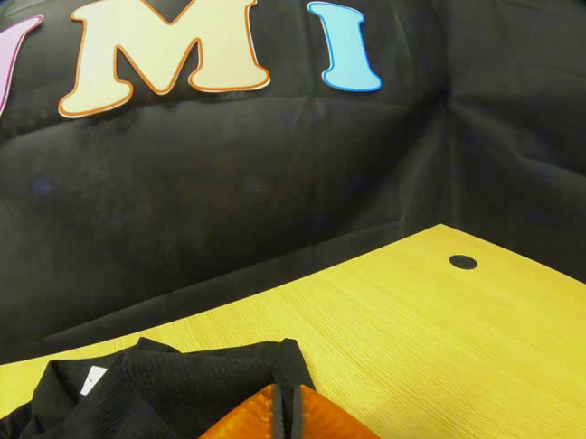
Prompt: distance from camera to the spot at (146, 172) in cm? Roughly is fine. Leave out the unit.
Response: 39

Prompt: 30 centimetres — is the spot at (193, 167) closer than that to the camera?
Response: No.

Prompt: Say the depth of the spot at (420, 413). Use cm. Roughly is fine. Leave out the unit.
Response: 18

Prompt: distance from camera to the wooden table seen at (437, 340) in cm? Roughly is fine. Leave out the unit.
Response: 27

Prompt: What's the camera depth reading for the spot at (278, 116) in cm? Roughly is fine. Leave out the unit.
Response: 49

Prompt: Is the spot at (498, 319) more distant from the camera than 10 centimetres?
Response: Yes.

